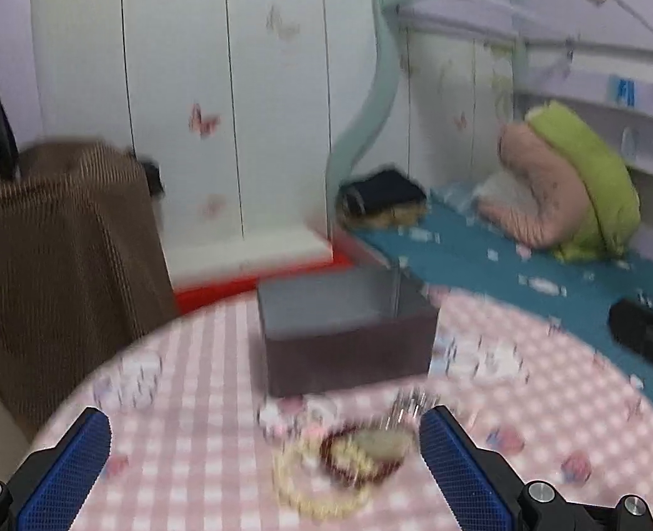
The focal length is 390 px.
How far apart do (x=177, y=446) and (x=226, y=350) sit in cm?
12.8

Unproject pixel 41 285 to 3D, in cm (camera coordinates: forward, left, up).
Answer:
(66.3, 60.2, -3.0)

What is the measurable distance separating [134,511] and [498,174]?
5.645 ft

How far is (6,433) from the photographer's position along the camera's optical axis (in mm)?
719

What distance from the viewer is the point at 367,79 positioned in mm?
1578

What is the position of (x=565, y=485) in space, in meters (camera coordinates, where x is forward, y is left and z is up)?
(0.214, -0.187, -0.153)

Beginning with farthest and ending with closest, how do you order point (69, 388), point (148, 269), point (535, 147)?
point (535, 147)
point (148, 269)
point (69, 388)

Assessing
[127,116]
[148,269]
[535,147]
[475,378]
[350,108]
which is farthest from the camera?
[350,108]

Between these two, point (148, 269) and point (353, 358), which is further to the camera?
point (148, 269)

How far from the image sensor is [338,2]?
139.4 centimetres

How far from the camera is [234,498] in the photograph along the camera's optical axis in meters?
0.221

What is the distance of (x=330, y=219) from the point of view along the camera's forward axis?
174.0 centimetres

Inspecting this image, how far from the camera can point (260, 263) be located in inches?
53.93

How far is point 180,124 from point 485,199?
129.5cm

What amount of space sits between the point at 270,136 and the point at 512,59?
1475 mm

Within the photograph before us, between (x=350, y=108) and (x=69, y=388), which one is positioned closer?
(x=69, y=388)

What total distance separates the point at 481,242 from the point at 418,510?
1350 millimetres

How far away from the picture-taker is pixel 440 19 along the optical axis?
153.3 cm

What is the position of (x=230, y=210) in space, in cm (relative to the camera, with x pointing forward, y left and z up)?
(157.8, 39.7, 23.4)

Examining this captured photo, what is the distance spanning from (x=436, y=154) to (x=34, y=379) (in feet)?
6.194

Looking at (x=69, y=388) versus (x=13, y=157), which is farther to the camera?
(x=13, y=157)

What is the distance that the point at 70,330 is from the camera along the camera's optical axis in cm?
69.8

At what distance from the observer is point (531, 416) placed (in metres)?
0.282
